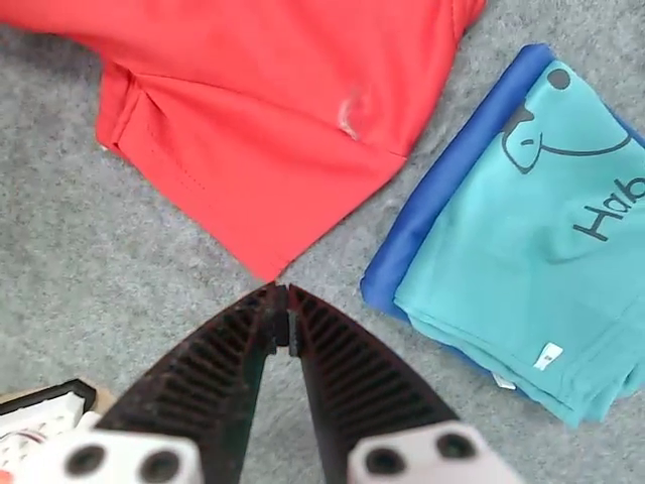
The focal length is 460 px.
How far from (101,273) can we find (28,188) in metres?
0.057

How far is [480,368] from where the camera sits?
0.934 ft

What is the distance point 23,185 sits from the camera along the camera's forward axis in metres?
0.236

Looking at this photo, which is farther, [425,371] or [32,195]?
[425,371]

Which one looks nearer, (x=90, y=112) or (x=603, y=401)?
(x=90, y=112)

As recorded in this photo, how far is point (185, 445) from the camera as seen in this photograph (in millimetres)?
74

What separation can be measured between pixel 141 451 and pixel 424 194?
0.652 ft

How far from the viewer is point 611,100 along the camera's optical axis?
254mm

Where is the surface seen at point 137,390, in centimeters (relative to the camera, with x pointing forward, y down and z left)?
(8.9, 3.0, 3.5)

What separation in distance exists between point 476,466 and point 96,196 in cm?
22.8

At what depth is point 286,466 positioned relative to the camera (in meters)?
0.303

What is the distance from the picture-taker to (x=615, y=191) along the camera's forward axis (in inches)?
9.58

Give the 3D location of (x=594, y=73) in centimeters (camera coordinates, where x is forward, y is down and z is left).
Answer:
(24.9, -8.9, -15.0)

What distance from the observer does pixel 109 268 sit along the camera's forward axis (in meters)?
0.253

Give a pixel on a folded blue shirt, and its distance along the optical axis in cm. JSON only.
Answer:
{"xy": [418, 228], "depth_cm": 24.1}

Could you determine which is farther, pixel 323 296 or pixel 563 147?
pixel 323 296

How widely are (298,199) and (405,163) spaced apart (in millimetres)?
62

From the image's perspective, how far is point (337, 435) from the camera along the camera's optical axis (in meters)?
0.081
